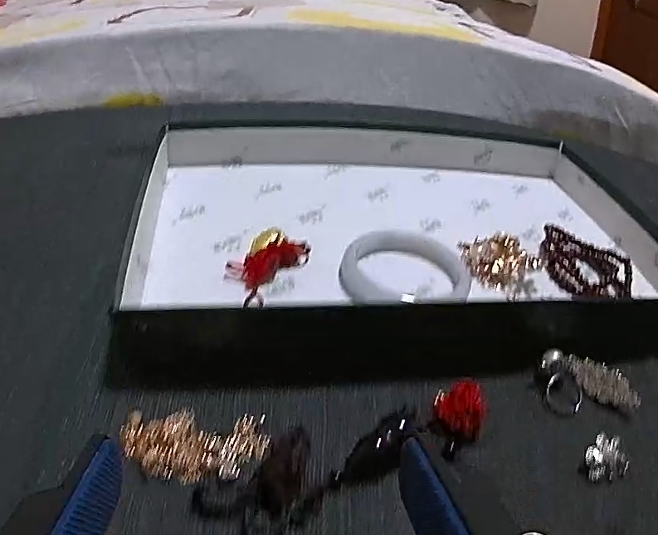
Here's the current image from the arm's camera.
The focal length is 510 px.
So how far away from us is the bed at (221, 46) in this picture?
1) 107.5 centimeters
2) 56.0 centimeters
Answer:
2) 56.0 centimeters
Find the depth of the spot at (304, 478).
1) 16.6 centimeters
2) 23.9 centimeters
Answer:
1) 16.6 centimeters
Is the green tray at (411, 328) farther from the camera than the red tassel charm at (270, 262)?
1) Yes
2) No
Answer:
2) No
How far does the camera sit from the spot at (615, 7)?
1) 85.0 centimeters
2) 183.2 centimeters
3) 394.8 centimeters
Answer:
2) 183.2 centimeters
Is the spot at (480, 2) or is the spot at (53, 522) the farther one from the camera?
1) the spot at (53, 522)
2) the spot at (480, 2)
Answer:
2) the spot at (480, 2)
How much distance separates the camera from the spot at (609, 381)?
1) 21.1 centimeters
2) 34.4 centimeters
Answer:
1) 21.1 centimeters
